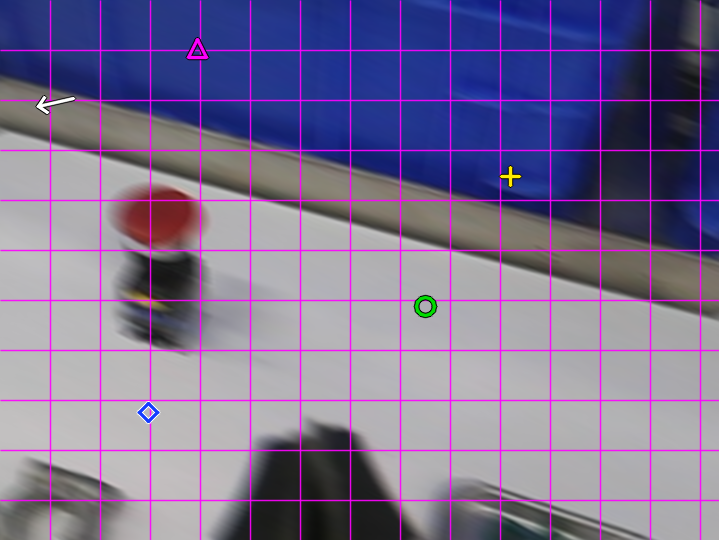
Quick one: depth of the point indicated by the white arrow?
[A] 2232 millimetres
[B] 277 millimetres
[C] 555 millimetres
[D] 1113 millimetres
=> [C]
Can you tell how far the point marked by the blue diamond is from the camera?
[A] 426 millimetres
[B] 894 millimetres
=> [A]
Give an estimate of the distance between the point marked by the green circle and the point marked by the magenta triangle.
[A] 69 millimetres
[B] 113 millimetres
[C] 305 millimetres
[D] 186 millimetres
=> [D]
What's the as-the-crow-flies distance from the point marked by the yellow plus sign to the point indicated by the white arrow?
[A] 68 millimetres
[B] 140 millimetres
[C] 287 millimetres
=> [C]
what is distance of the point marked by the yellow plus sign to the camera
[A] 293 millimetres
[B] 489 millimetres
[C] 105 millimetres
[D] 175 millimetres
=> [B]
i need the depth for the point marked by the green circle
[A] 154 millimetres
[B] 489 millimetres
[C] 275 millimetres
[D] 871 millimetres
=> [B]
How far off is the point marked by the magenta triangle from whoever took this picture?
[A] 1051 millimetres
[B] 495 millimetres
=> [B]
